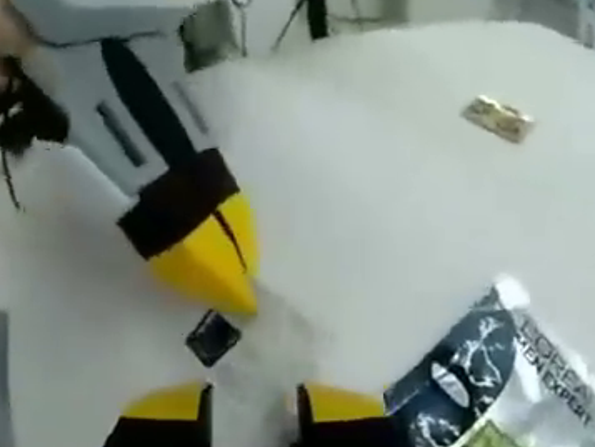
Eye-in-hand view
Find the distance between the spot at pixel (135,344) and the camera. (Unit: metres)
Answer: 0.152 m
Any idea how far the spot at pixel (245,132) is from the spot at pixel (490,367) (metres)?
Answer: 0.243 m
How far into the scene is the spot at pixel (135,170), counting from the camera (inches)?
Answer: 4.2 in
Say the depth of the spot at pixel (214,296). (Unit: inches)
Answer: 5.1 in
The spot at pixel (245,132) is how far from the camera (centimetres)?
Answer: 28.4 cm
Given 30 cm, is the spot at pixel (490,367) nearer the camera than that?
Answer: yes
